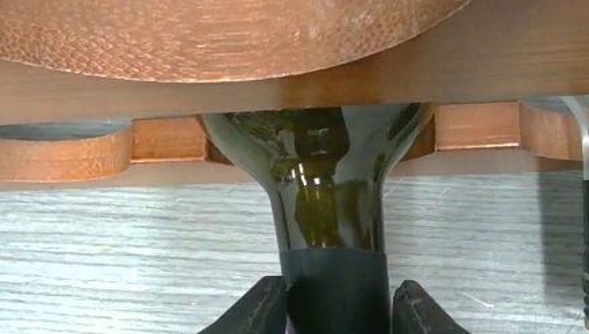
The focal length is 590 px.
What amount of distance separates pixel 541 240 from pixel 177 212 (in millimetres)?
137

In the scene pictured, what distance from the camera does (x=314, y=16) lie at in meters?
0.091

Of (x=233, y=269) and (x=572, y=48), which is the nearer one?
(x=572, y=48)

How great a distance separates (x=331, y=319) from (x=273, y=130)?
0.149 feet

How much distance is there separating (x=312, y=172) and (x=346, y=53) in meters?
0.051

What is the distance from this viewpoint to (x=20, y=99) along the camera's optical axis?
10.1 cm

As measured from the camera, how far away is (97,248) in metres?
0.234

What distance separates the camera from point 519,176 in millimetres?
207

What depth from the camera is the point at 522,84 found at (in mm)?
93

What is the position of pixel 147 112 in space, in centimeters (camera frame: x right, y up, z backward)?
(-2.5, 0.9, -10.7)

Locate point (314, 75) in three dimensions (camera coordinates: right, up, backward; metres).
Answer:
(0.003, 0.014, -0.091)

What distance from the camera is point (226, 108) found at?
0.344 feet

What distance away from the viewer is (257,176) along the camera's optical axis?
0.144 m

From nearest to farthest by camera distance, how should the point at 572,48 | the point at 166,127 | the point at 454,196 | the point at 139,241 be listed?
the point at 572,48, the point at 166,127, the point at 454,196, the point at 139,241

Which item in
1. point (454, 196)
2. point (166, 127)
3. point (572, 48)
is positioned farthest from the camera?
point (454, 196)

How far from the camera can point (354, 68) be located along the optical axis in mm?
87

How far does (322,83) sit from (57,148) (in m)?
0.154

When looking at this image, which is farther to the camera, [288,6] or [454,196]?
[454,196]

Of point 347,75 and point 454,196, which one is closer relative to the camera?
point 347,75

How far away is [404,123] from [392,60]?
5.1 centimetres

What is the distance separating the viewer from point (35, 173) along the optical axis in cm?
21.9

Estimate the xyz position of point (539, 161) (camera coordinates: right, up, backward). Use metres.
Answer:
(0.081, 0.002, -0.186)
